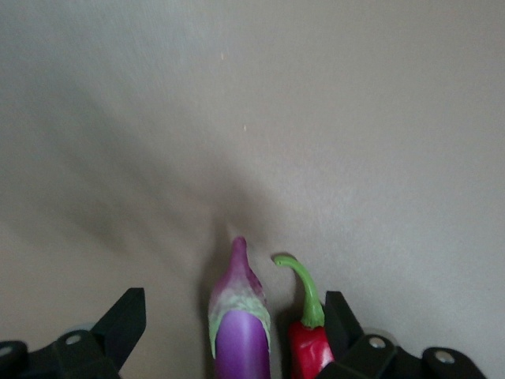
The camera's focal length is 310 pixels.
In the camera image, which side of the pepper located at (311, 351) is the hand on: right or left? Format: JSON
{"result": "left"}
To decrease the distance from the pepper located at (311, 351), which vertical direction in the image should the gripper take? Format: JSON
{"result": "down"}
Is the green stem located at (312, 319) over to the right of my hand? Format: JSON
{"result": true}
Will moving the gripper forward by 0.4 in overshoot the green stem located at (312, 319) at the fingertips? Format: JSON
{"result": false}
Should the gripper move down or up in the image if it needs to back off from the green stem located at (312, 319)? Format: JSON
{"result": "up"}
